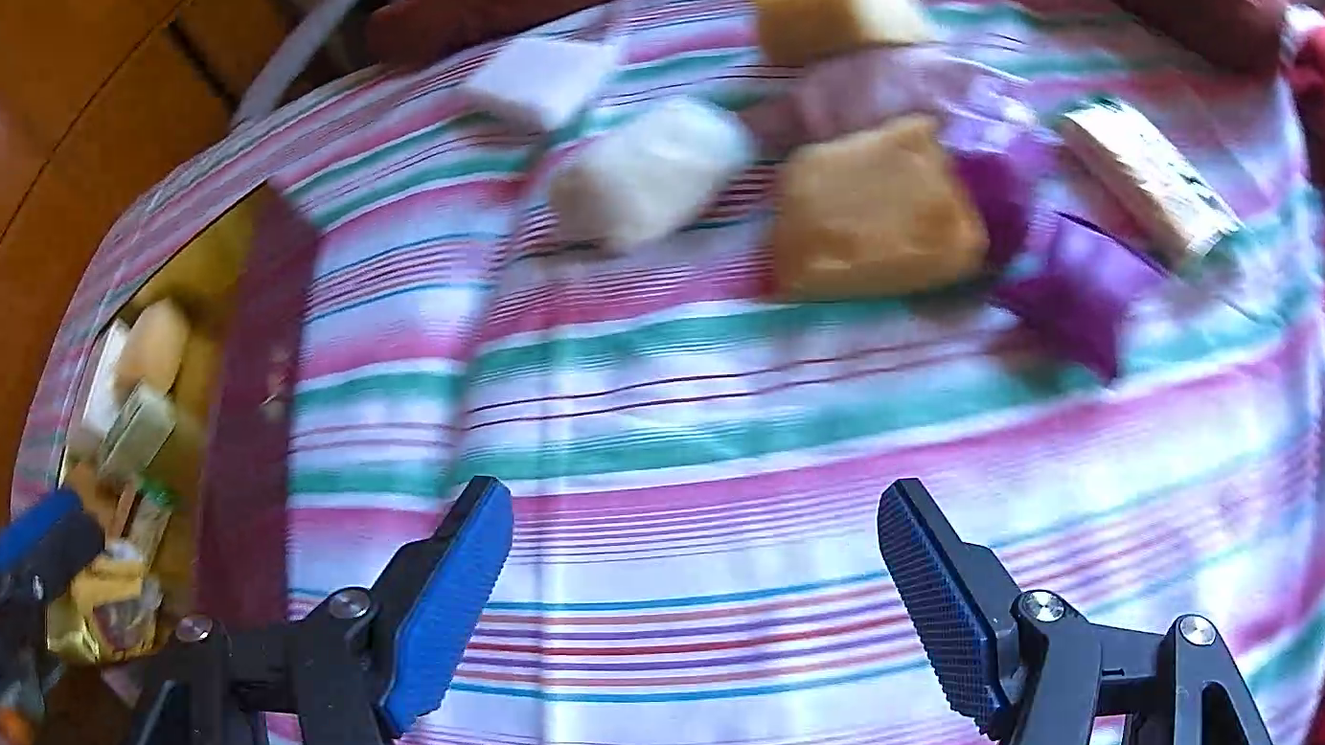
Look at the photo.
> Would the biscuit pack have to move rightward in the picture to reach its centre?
no
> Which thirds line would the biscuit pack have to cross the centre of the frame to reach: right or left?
left
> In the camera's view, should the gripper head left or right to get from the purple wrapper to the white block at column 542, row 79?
left
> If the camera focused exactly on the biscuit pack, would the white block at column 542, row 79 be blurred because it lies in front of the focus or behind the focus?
behind the focus
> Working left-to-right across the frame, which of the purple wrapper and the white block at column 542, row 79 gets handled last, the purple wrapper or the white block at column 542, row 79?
the purple wrapper
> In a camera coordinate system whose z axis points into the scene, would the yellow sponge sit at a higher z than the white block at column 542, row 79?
no
